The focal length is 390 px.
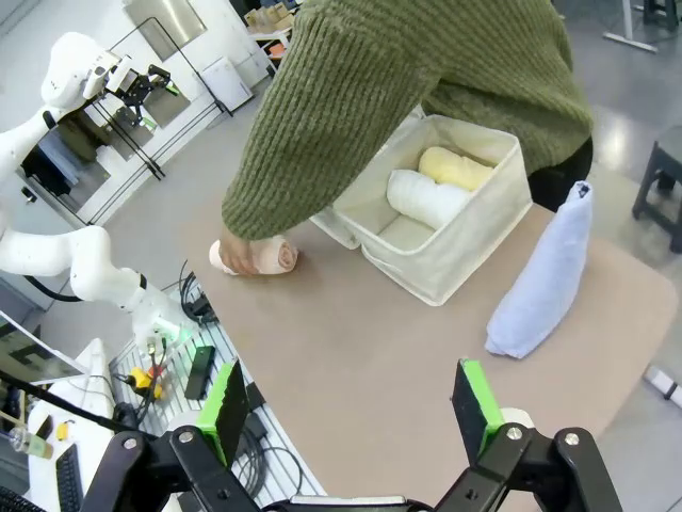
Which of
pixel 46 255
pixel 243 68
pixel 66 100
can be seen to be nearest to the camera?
pixel 66 100

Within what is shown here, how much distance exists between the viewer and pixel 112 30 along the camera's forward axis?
2.94m

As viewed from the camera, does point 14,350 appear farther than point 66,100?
Yes

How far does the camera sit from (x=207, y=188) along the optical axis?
3.17 meters

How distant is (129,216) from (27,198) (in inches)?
49.66

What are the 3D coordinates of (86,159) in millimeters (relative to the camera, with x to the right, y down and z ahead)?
(-2756, -1150, 3449)

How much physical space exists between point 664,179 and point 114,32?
4.65 metres

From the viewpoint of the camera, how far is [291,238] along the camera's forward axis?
87.8cm

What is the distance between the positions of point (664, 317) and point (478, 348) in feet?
0.99

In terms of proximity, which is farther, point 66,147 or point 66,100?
point 66,147

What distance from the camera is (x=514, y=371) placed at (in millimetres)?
504

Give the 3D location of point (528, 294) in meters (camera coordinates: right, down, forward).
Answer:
(0.246, 0.038, 0.472)

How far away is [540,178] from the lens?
26.50 inches

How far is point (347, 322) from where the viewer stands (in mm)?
681

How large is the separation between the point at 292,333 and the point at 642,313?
607 millimetres

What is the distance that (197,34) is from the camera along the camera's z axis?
346.6cm

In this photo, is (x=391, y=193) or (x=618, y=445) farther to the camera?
(x=618, y=445)

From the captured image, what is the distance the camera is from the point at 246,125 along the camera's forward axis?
11.736ft

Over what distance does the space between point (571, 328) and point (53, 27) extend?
4.54 metres

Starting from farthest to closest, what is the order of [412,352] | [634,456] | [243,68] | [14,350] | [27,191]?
1. [243,68]
2. [27,191]
3. [634,456]
4. [14,350]
5. [412,352]

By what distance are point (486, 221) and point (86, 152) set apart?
13.925ft

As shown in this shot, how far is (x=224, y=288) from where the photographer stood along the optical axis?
885 mm

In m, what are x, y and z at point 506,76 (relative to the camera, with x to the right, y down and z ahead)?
(0.251, -0.288, 0.504)
